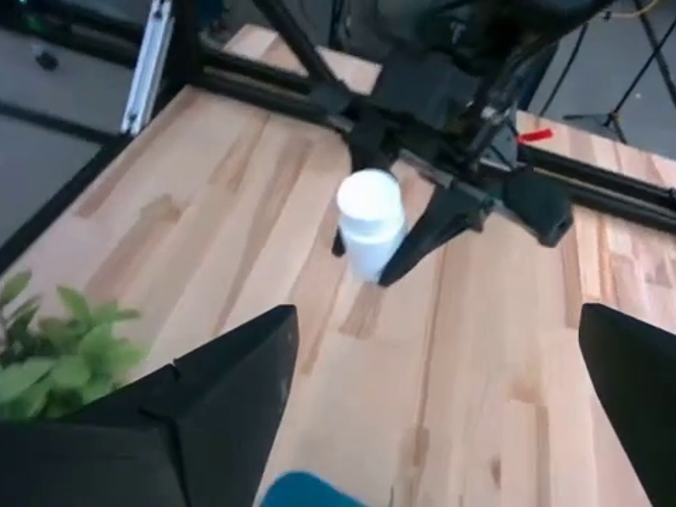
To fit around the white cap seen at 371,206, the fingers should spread three centimetres.
